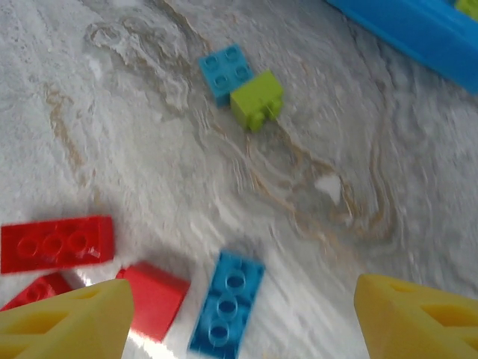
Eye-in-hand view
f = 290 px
Using the usual image convention with the origin at the top-left corner, which has a smaller row index: the small blue brick near (x=226, y=71) or the long blue brick near (x=226, y=303)?
Answer: The small blue brick
After a quarter turn clockwise of the image, which of the long blue brick near (x=226, y=303) or the small blue brick near (x=226, y=71) lies closer to the right edge?
Answer: The small blue brick
